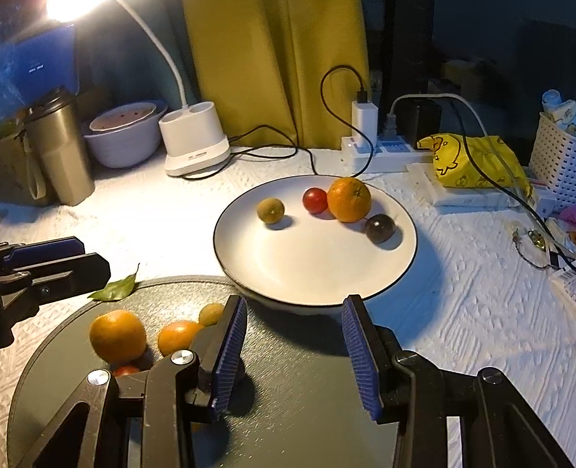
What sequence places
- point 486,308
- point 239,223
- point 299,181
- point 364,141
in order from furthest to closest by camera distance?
point 364,141 → point 299,181 → point 239,223 → point 486,308

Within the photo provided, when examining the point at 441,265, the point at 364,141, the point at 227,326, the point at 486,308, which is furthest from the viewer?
the point at 364,141

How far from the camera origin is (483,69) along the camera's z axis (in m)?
0.358

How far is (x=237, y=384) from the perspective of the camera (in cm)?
17.3

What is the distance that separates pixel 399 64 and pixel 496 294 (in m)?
0.355

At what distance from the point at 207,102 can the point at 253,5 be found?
0.174 m

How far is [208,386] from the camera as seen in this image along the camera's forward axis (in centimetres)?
6.9

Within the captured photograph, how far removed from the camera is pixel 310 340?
0.198m

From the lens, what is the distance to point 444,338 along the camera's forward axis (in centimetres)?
18.8

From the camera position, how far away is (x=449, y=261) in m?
0.245

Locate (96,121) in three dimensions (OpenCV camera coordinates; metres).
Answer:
(-0.330, -0.189, 0.395)

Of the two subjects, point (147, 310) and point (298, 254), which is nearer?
point (147, 310)

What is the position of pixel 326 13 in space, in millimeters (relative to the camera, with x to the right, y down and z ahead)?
(46, -276, 287)

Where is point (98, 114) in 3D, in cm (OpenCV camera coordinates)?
(-35.1, -21.7, 42.4)

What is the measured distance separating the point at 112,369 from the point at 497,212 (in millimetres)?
427

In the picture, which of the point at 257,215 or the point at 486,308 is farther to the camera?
the point at 257,215

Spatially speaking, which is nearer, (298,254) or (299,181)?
(298,254)

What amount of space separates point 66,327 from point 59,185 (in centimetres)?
23.7

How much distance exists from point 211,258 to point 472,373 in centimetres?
24.4

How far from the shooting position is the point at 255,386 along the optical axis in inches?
6.80

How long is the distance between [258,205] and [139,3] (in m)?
0.332

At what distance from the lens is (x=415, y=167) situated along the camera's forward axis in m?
0.350

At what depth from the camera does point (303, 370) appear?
180mm
